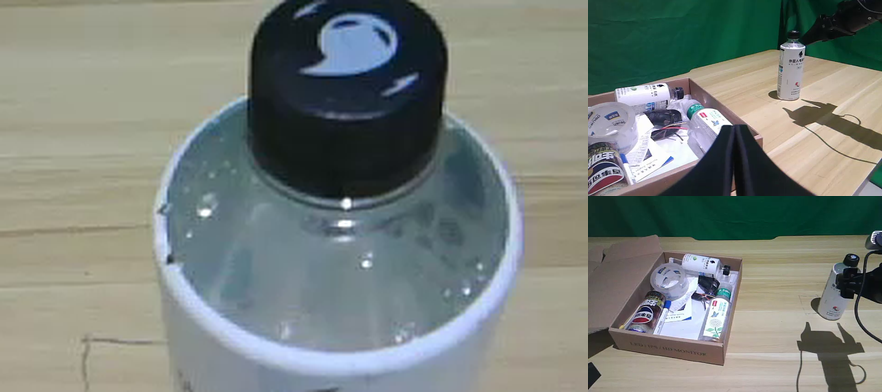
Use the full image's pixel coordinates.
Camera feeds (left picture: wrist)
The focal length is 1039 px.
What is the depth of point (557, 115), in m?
0.395
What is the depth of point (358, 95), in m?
0.146
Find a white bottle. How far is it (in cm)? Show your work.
Location: (334, 346)
Edge pixels: (154, 244), (479, 361)
Apparent size = √((479 - 154)² + (361 - 244)²) = 345 px
Physical size ≈ 5.9 cm
Distance = focal length · physical size / apparent size = 1039 · 5.9 / 345 = 17.8 cm
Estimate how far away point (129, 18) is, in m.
0.430
